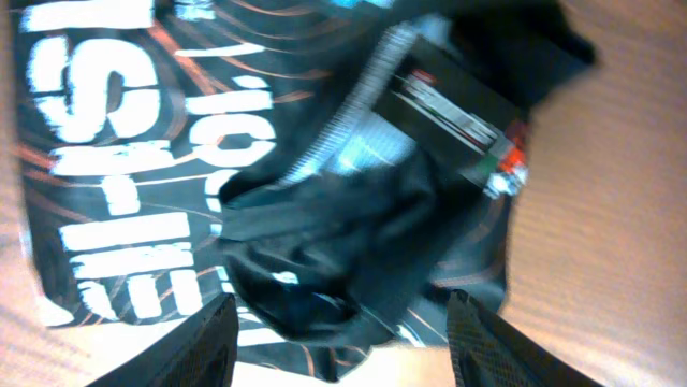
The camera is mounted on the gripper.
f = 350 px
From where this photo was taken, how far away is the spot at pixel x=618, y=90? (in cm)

Close to 16.6 cm.

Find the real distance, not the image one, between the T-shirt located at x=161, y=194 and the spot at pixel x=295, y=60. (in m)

It comes to 0.086 m.

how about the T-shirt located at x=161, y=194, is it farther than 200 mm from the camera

no

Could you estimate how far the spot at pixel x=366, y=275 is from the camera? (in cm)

It's 14.2 cm away.

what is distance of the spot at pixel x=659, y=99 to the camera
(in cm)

About 16.6 cm from the camera.

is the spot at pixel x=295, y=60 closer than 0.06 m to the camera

no

